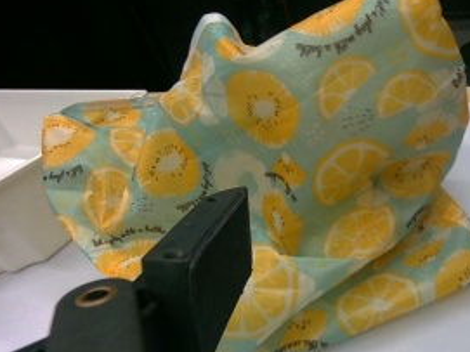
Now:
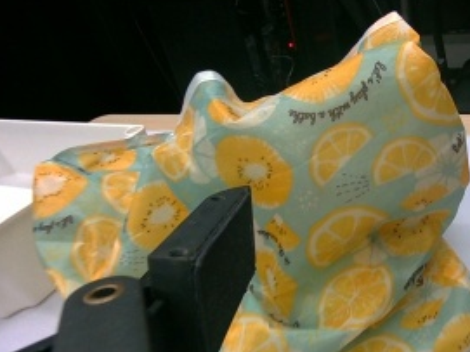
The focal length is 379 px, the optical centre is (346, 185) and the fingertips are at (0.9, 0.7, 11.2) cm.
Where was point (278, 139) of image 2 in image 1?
[285, 72]
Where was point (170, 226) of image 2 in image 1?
[178, 175]
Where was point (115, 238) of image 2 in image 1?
[124, 188]
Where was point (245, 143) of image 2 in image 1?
[254, 78]
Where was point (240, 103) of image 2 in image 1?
[244, 45]
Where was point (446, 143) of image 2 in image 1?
[447, 78]
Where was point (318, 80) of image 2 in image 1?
[323, 16]
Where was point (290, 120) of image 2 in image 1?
[297, 53]
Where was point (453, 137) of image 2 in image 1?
[453, 72]
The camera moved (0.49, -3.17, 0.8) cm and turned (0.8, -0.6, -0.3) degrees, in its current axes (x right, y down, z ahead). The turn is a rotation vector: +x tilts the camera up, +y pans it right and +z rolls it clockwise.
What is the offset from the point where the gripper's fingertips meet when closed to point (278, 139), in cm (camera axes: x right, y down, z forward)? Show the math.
Match in image 1: (285, 72)
Lens distortion: small
Without the rotation = (285, 72) rotated by (-0.8, 0.6, 0.3) degrees = (290, 78)
Shift in y = 78 - 139 = -61 px
Pixels from centre = 78 - 185 = -107 px
Depth = (focal length * move down - pixels from centre * move ahead) / shift = (379 * (-3.17) - (-107) * 0.8) / (-61) = (-1201.43 - (-85.6)) / (-61) = -1115.83 / (-61) = 18.3 cm
Right of the camera = (x - centre x) * depth / focal length = (278 - 346) * 18.3 / 379 = -3.3 cm
Down from the camera = (y - centre y) * depth / focal length = (139 - 185) * 18.3 / 379 = -2.2 cm
From the fingertips = (right, down, depth) - fingertips = (-3.3, -2.2, 18.3) - (0.9, 0.7, 11.2) = (-4.2, -2.9, 7.1) cm
If I closed now, would that point be between the fingertips? no
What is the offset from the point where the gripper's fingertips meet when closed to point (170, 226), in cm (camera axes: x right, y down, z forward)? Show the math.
Match in image 1: (178, 175)
Lens distortion: small
Without the rotation = (178, 175) rotated by (-0.8, 0.6, 0.3) degrees = (183, 179)
Shift in y = 179 - 226 = -47 px
Pixels from centre = 179 - 185 = -6 px
Depth = (focal length * move down - pixels from centre * move ahead) / shift = (379 * (-3.17) - (-6) * 0.8) / (-47) = (-1201.43 - (-4.8)) / (-47) = -1196.63 / (-47) = 25.5 cm
Right of the camera = (x - centre x) * depth / focal length = (170 - 346) * 25.5 / 379 = -11.8 cm
Down from the camera = (y - centre y) * depth / focal length = (226 - 185) * 25.5 / 379 = 2.8 cm
From the fingertips = (right, down, depth) - fingertips = (-11.8, 2.8, 25.5) - (0.9, 0.7, 11.2) = (-12.7, 2.1, 14.3) cm
If I closed now, would that point be between the fingertips? no
